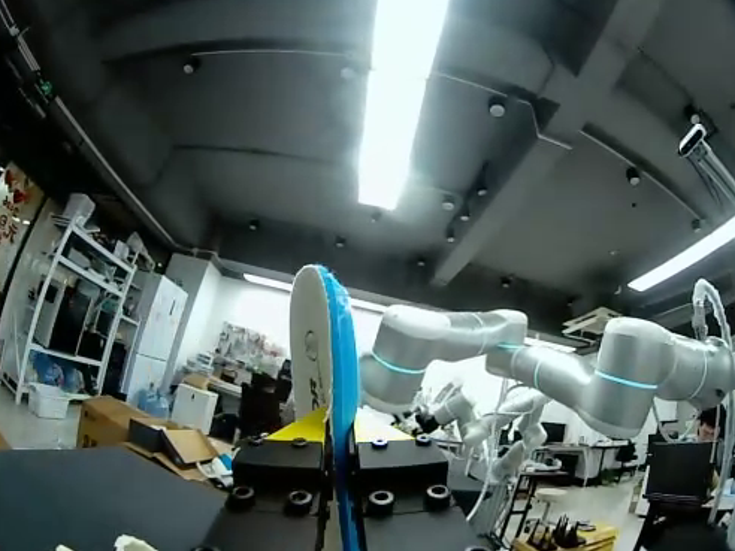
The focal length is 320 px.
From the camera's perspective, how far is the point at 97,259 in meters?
2.513

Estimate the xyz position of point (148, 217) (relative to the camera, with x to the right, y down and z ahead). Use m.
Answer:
(-3.073, -0.886, 3.652)

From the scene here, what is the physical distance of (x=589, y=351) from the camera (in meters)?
4.818

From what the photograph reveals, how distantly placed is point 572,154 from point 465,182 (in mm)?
1227

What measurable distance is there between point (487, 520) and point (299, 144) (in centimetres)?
367.3

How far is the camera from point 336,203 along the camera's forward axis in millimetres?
4055

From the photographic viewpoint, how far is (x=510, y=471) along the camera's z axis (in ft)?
4.792

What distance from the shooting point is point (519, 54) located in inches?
56.37

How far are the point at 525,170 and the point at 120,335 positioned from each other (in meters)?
4.801

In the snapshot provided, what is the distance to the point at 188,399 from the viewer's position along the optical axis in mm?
3271

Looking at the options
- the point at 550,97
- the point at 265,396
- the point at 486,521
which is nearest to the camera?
the point at 486,521

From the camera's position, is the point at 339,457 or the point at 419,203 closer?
the point at 339,457

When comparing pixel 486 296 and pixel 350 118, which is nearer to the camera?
pixel 350 118

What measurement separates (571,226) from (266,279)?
461.8cm

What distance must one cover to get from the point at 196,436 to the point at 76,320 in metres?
2.226

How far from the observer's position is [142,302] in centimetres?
336.3

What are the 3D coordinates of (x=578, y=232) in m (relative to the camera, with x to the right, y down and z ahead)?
(2.649, -0.577, 3.285)

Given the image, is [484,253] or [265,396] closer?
[265,396]

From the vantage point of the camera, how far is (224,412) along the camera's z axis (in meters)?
3.759

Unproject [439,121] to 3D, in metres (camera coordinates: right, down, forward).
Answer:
(0.666, -1.381, 2.547)

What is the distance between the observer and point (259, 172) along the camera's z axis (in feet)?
12.127

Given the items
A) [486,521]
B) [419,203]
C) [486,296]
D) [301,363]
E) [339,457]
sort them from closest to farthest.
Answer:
[339,457] → [301,363] → [486,521] → [419,203] → [486,296]

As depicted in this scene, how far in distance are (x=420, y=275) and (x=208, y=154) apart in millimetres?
3537
